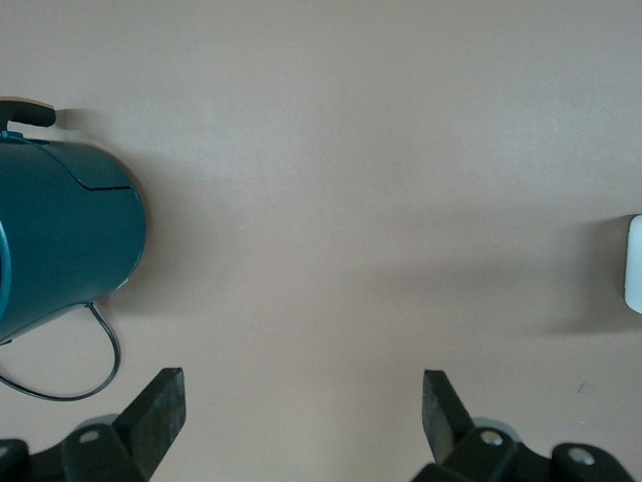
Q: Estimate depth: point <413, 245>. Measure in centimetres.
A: 58.7
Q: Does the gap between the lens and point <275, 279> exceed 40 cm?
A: Yes.
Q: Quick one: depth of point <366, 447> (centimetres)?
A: 63.8
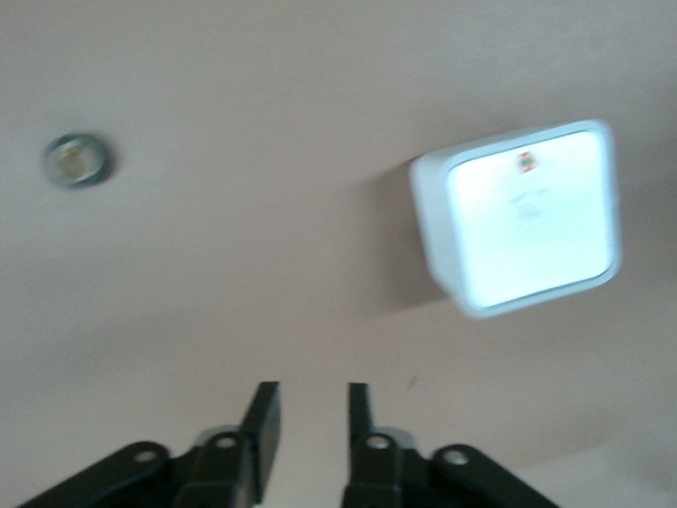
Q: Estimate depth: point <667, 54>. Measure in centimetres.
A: 47.5
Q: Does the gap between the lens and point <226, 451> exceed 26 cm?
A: No.
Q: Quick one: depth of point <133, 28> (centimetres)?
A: 42.1
